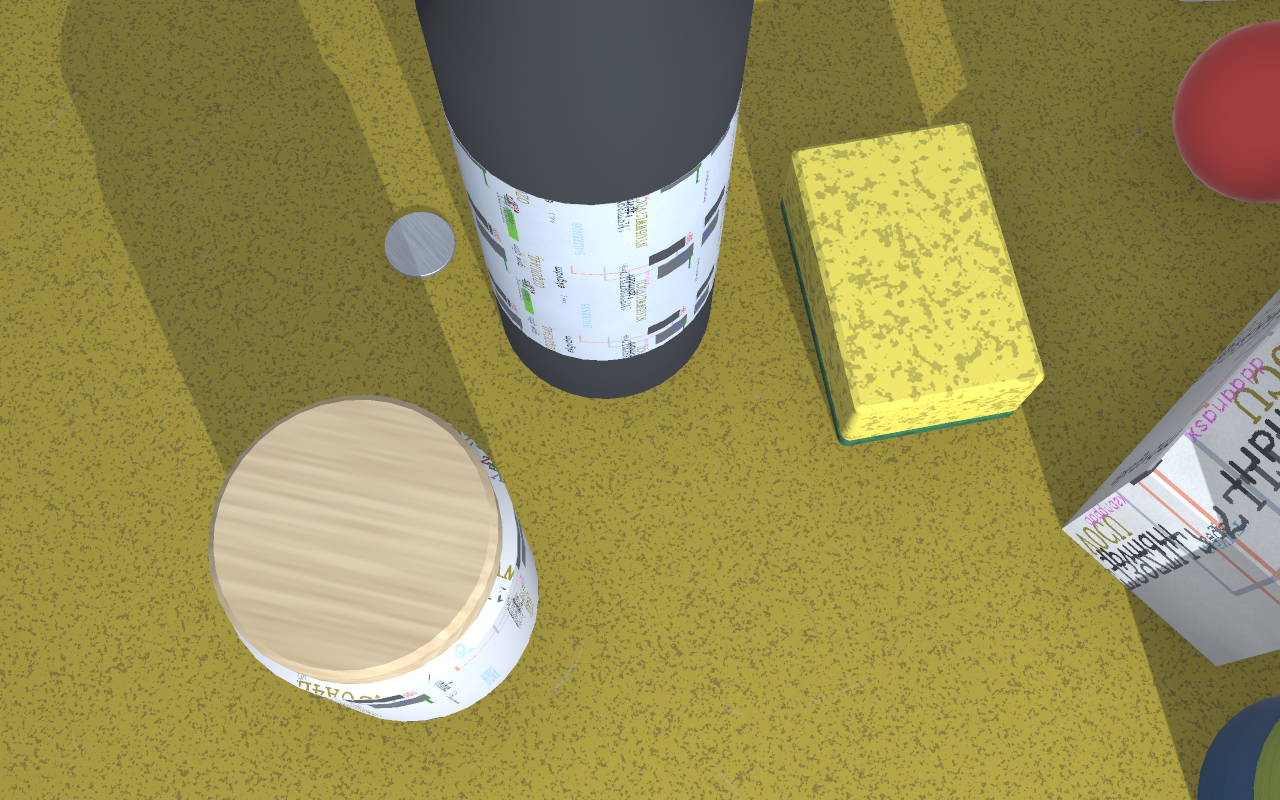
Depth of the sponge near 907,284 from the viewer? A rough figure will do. Estimated at 17 in.
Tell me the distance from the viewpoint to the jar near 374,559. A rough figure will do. 13 in, roughly.
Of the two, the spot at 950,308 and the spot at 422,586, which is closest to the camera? The spot at 422,586, I think.
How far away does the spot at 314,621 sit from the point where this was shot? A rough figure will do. Its depth is about 13 in.
